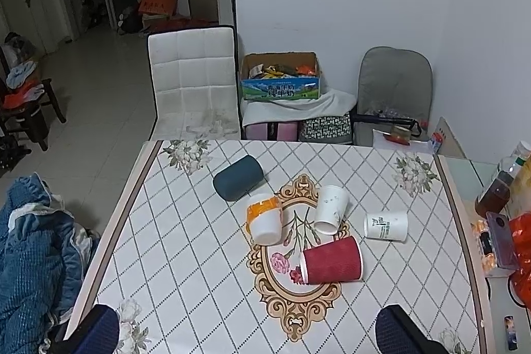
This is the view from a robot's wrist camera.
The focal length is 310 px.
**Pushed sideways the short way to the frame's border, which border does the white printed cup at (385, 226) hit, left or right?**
right

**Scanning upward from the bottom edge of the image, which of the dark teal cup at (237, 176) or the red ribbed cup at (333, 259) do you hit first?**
the red ribbed cup

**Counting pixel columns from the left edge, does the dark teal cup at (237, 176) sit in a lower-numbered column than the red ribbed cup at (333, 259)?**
yes

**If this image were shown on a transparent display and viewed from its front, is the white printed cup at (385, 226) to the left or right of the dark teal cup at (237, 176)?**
right

